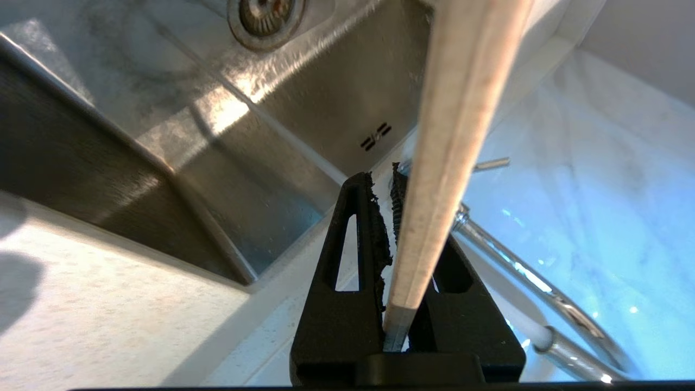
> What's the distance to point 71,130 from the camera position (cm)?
Around 33.4 cm.
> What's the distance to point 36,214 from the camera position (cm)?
Around 16.1 cm.
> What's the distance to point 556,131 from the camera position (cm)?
Around 56.2 cm.
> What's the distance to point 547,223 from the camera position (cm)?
Around 50.6 cm.
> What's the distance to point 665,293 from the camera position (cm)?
Around 45.3 cm.
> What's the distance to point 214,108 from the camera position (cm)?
Around 46.6 cm.
